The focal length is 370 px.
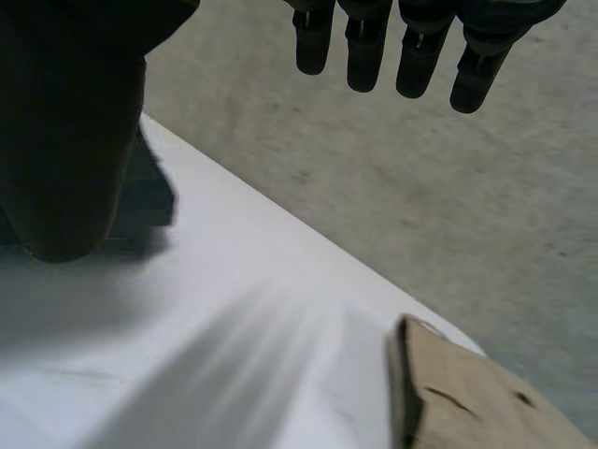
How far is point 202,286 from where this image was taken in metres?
0.365

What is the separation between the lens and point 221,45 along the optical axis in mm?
662

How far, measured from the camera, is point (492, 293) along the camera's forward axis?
64.1 centimetres

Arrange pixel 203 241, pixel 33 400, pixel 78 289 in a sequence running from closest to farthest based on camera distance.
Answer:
pixel 33 400, pixel 78 289, pixel 203 241

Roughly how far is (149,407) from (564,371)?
0.712m

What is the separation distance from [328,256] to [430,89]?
0.318 metres

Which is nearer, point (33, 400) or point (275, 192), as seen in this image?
point (33, 400)

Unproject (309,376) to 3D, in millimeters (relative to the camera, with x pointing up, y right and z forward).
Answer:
(-142, 13, 336)

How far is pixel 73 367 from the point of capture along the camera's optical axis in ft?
0.755

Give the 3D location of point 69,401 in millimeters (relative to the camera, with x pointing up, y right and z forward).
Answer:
(-105, -132, 212)

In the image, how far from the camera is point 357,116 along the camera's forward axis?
630 millimetres

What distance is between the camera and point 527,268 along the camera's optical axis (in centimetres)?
61.7

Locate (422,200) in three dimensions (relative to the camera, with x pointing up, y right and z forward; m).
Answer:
(0.036, 0.219, 0.635)

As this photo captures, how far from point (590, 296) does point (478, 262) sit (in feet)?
0.592

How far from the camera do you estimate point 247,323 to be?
0.352 m

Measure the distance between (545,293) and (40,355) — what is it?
2.303ft

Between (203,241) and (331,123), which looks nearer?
(203,241)

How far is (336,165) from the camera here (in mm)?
659

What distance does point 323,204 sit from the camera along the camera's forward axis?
26.85 inches

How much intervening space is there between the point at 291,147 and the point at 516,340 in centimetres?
53.1

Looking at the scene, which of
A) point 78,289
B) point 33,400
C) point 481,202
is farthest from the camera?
point 481,202

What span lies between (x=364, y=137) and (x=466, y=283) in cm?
31.5
